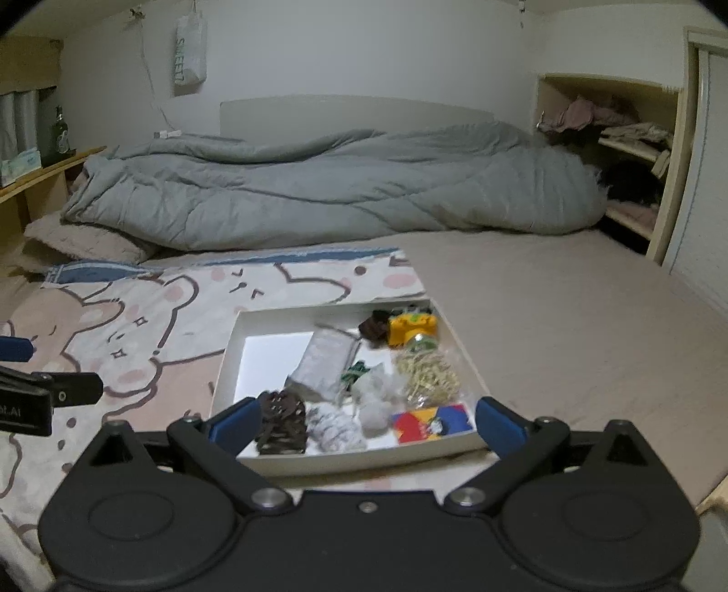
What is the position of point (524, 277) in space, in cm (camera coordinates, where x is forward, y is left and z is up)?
(74.4, -36.1, 9.1)

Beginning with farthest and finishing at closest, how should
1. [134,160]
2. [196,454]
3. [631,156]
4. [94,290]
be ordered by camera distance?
[631,156]
[134,160]
[94,290]
[196,454]

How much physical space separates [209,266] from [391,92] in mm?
1035

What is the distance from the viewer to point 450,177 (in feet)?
3.12

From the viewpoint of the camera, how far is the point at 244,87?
1047 millimetres

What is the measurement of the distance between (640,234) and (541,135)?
71.6 cm

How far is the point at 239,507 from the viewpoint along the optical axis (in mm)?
54

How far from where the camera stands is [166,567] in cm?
3.3

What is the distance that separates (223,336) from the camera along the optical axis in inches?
20.72

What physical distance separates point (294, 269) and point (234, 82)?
97.3cm

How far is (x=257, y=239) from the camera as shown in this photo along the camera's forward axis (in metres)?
0.83

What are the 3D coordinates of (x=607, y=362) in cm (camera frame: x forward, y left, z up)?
(49.5, -41.8, -8.3)

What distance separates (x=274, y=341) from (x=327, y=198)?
1.643 ft

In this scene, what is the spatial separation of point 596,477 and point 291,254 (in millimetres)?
786

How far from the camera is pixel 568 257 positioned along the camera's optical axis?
84.9 centimetres

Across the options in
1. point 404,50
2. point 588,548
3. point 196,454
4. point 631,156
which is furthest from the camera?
point 404,50

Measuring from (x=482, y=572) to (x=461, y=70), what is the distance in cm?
158.6

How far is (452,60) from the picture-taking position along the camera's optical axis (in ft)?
3.63

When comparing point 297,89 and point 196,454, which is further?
point 297,89

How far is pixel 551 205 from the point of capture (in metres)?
0.96

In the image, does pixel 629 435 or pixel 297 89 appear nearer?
pixel 629 435

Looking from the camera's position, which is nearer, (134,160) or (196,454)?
(196,454)

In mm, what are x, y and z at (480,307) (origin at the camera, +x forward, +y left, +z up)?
(636, -209, 16)
